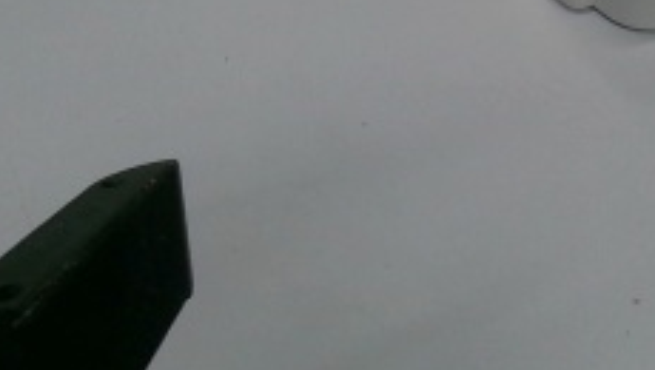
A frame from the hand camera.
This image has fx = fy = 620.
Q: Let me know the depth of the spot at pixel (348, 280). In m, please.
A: About 0.177 m
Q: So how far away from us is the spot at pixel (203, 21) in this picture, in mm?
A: About 248 mm
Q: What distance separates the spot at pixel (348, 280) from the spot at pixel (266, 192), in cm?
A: About 4.0 cm
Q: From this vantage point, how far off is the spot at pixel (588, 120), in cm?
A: About 21.2 cm
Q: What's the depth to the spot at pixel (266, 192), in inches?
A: About 7.7 in
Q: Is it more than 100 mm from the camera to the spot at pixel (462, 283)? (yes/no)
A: Yes
